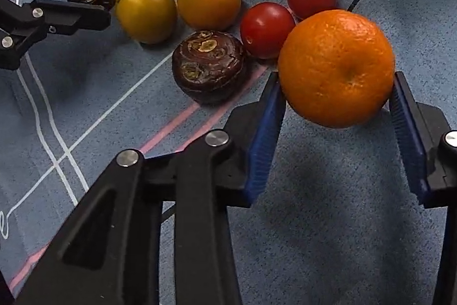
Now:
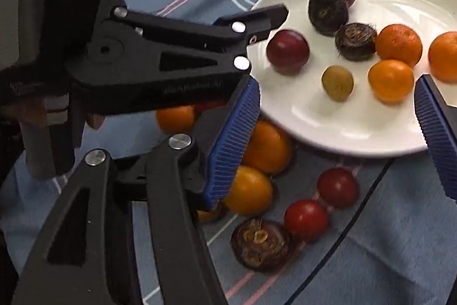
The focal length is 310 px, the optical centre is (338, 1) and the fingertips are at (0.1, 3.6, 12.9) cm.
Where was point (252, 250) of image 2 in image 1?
[194, 62]
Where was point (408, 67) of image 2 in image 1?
out of view
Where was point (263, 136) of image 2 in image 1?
out of view
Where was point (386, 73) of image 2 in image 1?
out of view
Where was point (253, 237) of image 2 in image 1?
[198, 46]
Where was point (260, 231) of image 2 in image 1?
[209, 40]
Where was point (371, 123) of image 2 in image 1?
out of view
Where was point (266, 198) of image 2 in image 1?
[230, 11]
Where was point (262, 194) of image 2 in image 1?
[225, 2]
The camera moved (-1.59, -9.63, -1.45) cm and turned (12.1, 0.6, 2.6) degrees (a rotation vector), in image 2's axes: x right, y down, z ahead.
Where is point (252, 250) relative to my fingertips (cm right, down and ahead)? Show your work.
In image 1: (194, 62)
Lens distortion: too large to triangulate
Estimated depth ≈ 14.3 cm
Right of the camera ≈ -5.4 cm
Down from the camera ≈ 15.7 cm
Offset = (right, down, depth) − fingertips = (-5.4, 15.7, 14.3) − (0.1, 3.6, 12.9) = (-5.5, 12.1, 1.4) cm
If I closed now, would that point be between the fingertips? no
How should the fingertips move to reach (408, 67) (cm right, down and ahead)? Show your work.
In image 1: out of view, so can't triangulate
Estimated depth ≈ 24.5 cm
Right of the camera ≈ 5.7 cm
Down from the camera ≈ 5.3 cm
Offset = (right, down, depth) − fingertips = (5.7, 5.3, 24.5) − (0.1, 3.6, 12.9) = (5.6, 1.7, 11.6) cm
If I closed now, would that point be between the fingertips? no
